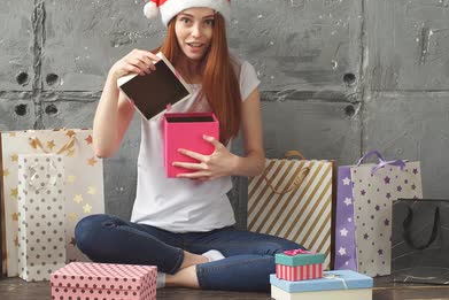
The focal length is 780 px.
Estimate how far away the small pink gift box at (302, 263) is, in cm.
238.5
